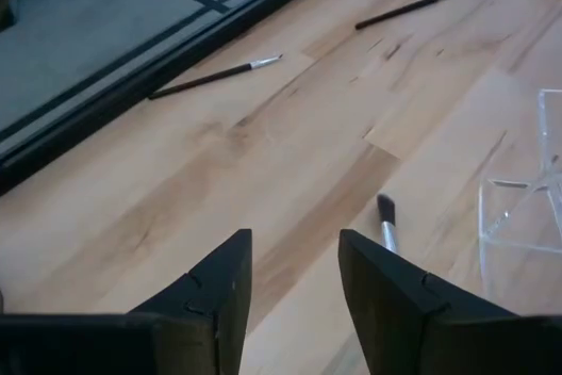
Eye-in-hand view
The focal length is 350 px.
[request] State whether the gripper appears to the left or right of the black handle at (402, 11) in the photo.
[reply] left
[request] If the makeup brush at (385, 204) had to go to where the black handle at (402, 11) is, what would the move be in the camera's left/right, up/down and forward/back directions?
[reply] 0.067 m right; 0.208 m up; 0.134 m forward
